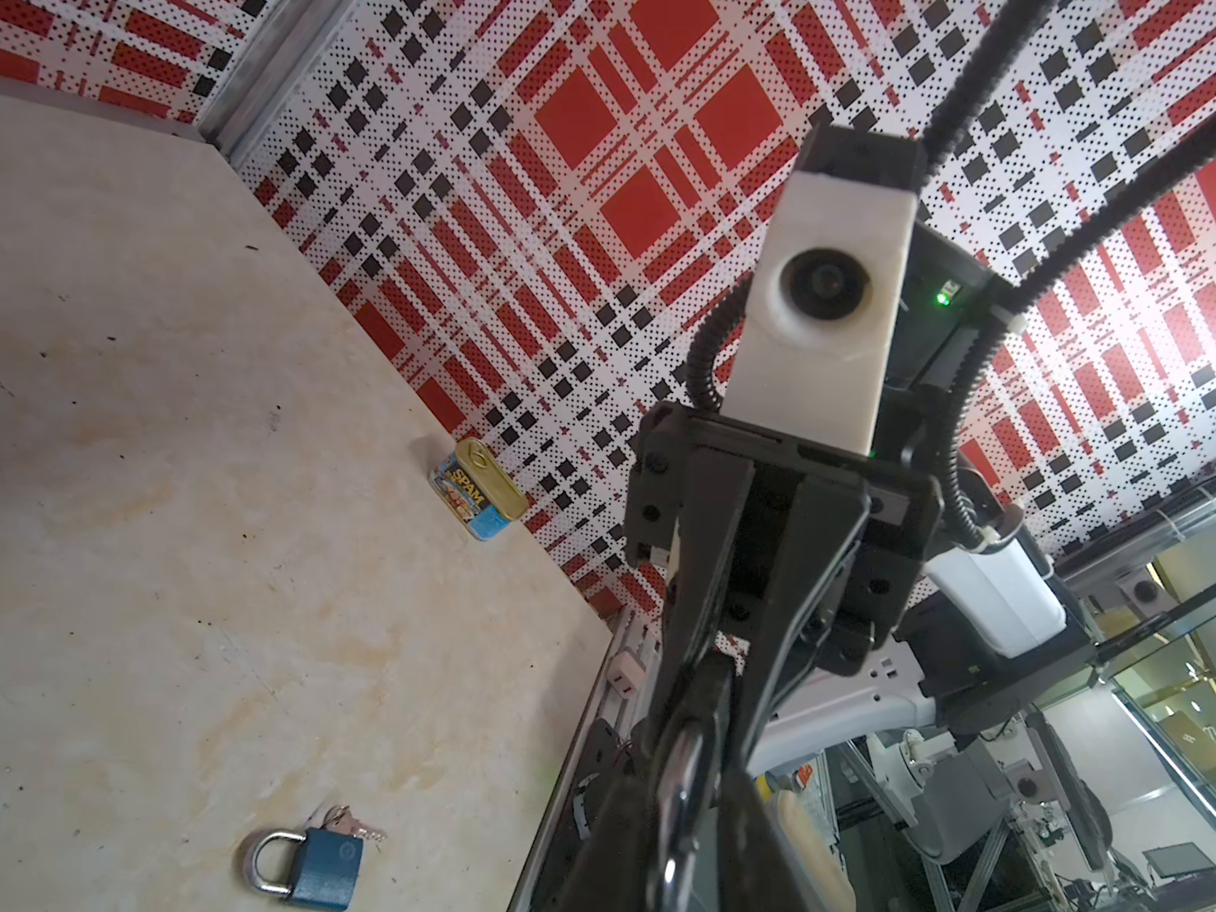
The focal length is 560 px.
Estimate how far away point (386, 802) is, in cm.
39.4
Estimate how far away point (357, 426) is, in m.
0.563
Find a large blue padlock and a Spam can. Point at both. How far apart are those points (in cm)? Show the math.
Large blue padlock: pixel (320, 883), depth ≈ 32.6 cm
Spam can: pixel (480, 492), depth ≈ 60.7 cm
Difference in the image plane ≈ 21.3 cm
Depth difference = 60.7 - 32.6 = 28.1 cm
Total distance = √(difference in the image plane² + depth difference²) = √(21.3² + 28.1²) = 35.3 cm
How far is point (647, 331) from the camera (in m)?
0.689
